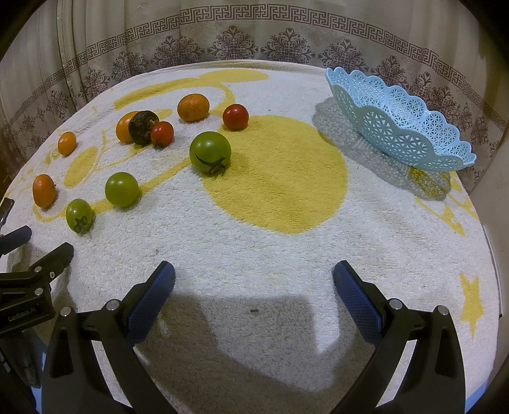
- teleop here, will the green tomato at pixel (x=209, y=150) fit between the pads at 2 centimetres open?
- no
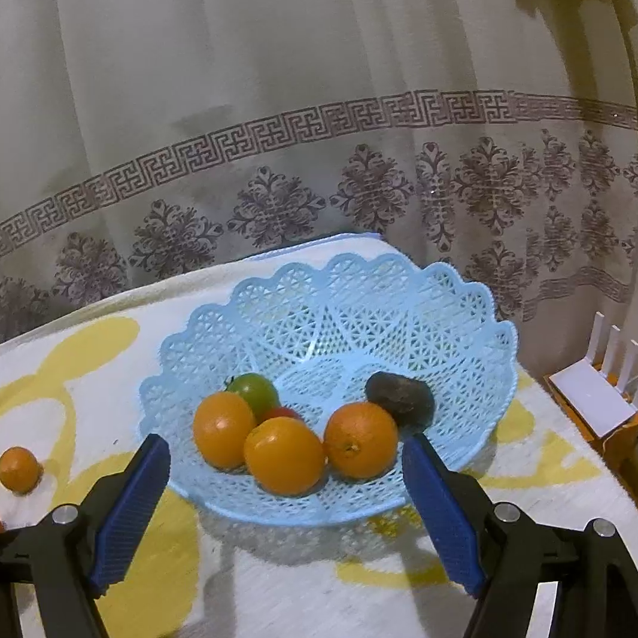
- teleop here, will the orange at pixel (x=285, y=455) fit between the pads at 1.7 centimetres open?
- no
